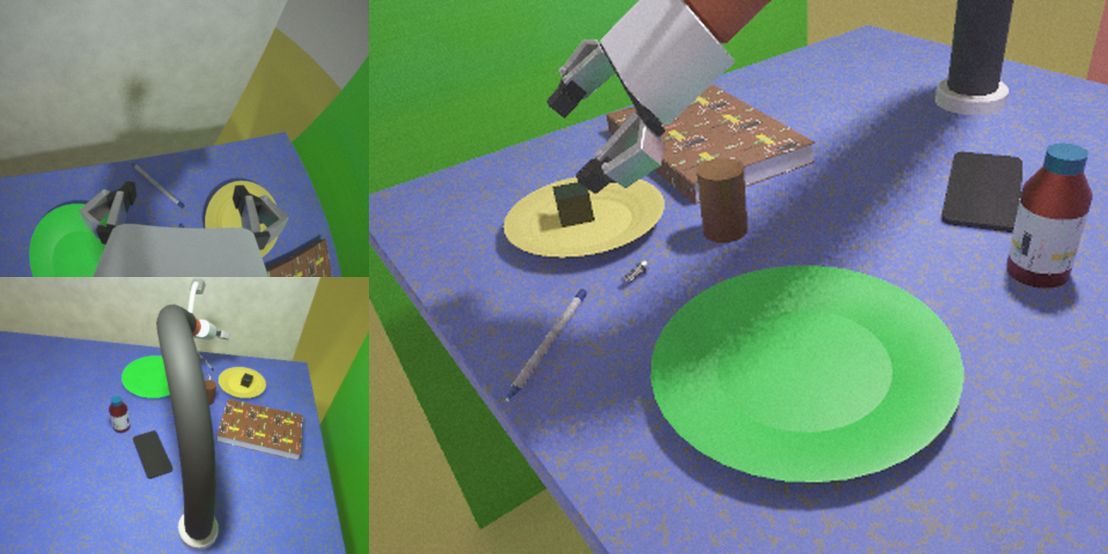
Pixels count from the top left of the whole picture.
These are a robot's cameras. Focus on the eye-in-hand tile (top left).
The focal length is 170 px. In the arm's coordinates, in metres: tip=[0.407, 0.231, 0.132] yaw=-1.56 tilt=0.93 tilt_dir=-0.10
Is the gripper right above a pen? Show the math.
Pen: pixel (158, 186)
Where the gripper would land if lowered vertically: (171, 214)
Error right in the image ~ -0.026 m
Error up in the image ~ 0.047 m
Image right, in the arm's axes = (cos(yaw), sin(yaw)) = (cos(-1.56), sin(-1.56)) = (0.011, -1.000)
Image up, in the arm's axes = (-sin(yaw), cos(yaw)) = (1.000, 0.011)
Move = error right * image right + error up * image up = -0.026 * (0.011, -1.000) + 0.047 * (1.000, 0.011) = (0.047, 0.027) m
Target = tip + move = (0.407, 0.231) + (0.047, 0.027) = (0.454, 0.258) m
Distance to move = sqrt(0.047**2 + 0.027**2) = 0.054 m
Lined up (within 0.02 m)? 0.054 >= 0.02, so no
